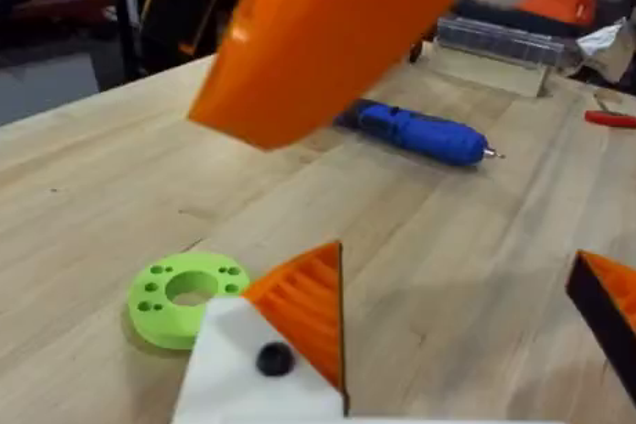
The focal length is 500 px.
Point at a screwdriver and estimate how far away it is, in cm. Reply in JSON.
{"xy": [420, 131], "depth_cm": 58.8}
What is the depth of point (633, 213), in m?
0.552
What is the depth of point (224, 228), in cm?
46.3
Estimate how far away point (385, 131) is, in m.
0.609
